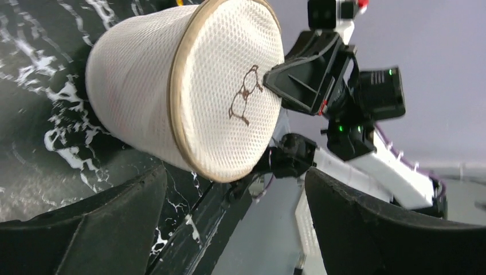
Query: how far are the fingertips from the spot at 189,86, in cm? No need to be exact.
Result: About 7 cm
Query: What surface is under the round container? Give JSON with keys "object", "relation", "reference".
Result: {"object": "round container", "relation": "on", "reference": "dark marble-patterned surface"}
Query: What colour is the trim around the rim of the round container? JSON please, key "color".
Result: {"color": "brown"}
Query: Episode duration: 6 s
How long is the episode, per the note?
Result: 6 s
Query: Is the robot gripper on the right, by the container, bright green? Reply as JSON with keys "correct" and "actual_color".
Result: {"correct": false, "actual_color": "black"}
